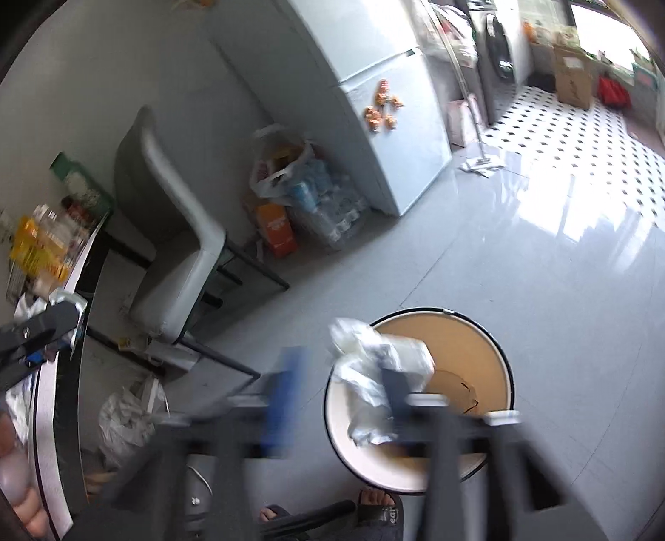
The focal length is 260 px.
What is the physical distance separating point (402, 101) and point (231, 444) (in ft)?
3.129

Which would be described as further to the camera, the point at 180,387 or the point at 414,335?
the point at 180,387

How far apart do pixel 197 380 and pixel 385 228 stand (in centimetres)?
104.0

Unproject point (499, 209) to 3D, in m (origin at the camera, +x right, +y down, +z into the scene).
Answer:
(0.624, -0.237, 0.817)

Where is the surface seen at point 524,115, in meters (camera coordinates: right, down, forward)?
(1.152, -0.963, 1.048)

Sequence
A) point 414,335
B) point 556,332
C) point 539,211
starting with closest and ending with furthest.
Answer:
point 414,335, point 556,332, point 539,211

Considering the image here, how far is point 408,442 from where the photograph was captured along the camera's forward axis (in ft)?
0.214

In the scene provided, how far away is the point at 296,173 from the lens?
852 mm

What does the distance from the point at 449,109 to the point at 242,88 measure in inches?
36.38

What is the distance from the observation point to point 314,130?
860 millimetres

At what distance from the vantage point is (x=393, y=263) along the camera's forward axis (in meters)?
0.895

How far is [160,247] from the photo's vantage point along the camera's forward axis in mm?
891

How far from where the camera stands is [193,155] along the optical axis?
894 mm

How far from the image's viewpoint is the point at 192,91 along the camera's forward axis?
0.749 m

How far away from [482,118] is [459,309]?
1.066 m

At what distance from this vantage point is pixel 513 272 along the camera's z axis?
67.6 centimetres

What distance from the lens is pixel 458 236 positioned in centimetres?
83.9

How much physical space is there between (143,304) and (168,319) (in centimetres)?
21.7

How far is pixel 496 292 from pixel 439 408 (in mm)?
749

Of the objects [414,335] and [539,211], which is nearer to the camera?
[414,335]

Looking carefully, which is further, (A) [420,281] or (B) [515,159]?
(B) [515,159]

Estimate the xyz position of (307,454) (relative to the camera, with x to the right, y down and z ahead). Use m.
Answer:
(-0.077, 0.544, 0.636)

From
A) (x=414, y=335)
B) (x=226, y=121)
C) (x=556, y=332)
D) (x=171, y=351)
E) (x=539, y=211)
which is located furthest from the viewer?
(x=171, y=351)
